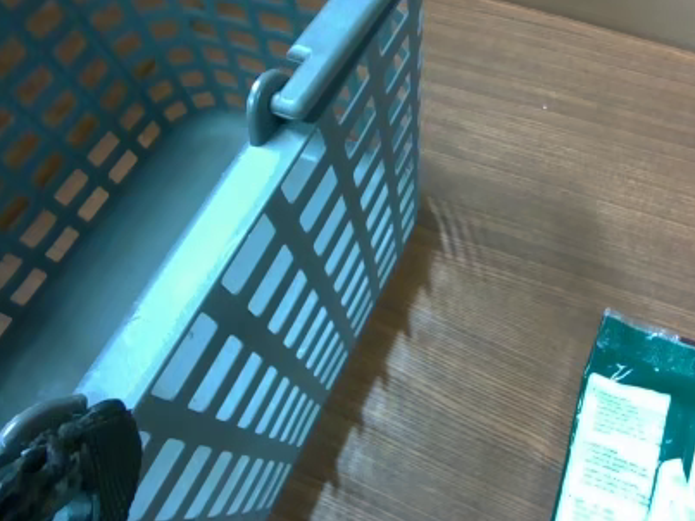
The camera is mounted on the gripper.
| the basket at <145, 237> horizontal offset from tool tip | Left 21.5 centimetres. |
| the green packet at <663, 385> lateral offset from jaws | Right 15.1 centimetres. |
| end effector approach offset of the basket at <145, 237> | 30.3 centimetres. |
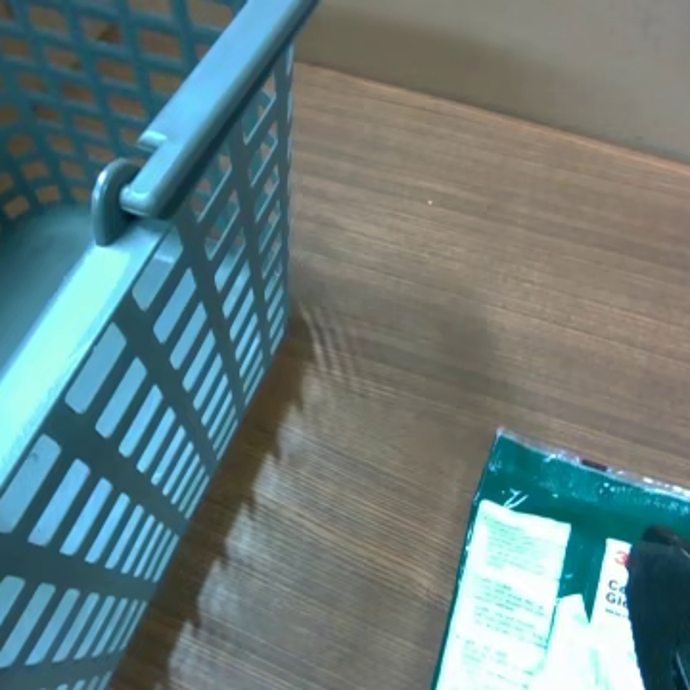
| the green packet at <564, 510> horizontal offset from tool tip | Right 15.0 centimetres. |
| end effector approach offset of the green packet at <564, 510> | 21.0 centimetres. |
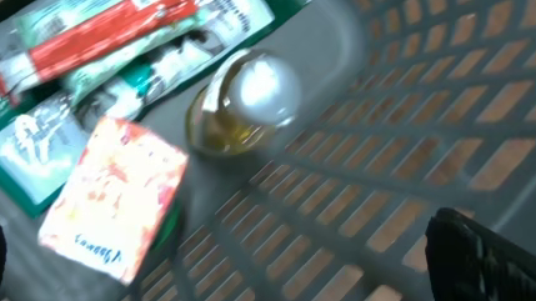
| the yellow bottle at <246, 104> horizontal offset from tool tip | Right 1.4 centimetres. |
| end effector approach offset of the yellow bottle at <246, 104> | 8.9 centimetres. |
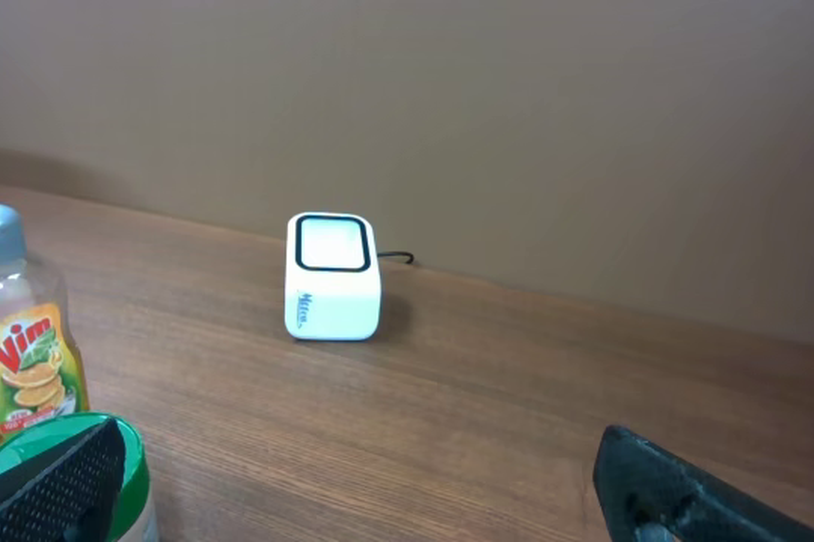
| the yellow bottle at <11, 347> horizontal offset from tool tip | Left 19.3 centimetres. |
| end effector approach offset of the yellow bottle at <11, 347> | 15.2 centimetres. |
